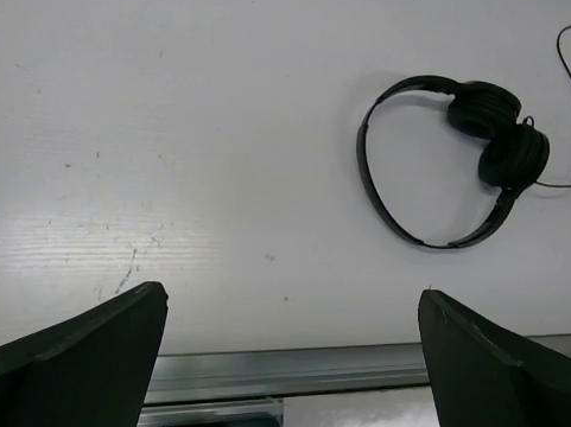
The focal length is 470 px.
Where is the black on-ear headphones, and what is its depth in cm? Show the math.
Location: (483, 110)
Opposite edges: (382, 218), (508, 92)
Size in the image = √((508 - 382)² + (218 - 92)²) = 178 px
True size ≈ 16.7 cm
Depth = focal length × true size / size in the image = 470 × 16.7 / 178 = 44.1 cm
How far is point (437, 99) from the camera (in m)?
0.49
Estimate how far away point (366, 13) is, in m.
0.48
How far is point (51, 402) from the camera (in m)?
0.09
